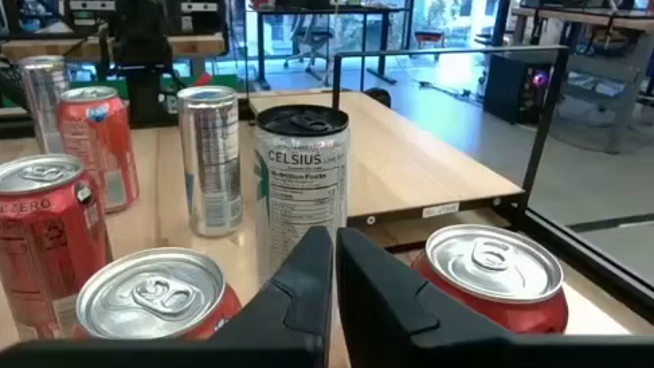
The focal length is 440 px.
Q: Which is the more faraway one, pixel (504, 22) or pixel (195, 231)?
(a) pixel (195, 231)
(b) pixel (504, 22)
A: b
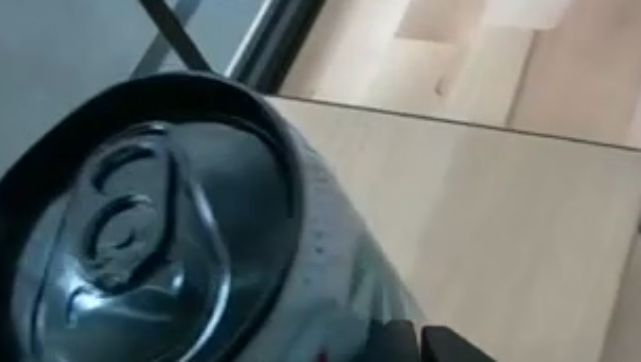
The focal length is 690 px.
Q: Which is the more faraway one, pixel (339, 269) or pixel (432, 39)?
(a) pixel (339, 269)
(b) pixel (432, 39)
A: b
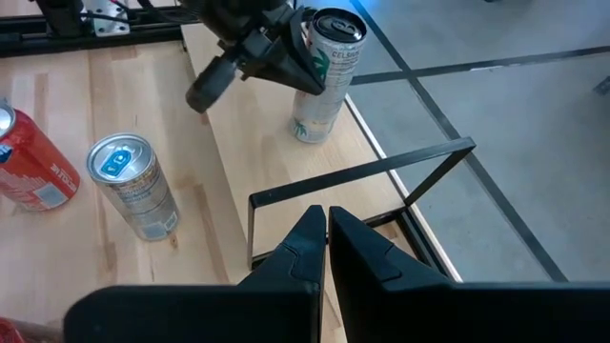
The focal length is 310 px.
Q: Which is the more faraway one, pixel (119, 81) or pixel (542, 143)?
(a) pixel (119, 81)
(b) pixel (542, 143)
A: b
